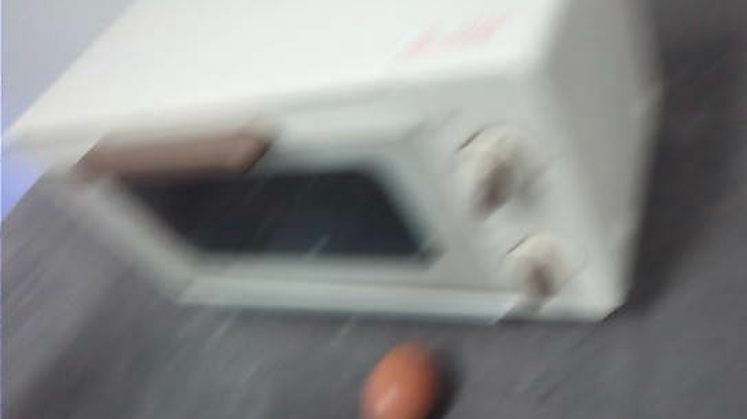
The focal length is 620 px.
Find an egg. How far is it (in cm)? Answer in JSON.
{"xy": [402, 388], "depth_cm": 37.4}
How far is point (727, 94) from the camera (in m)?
0.48
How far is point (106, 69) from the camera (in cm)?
40.7
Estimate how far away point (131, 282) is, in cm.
61.9
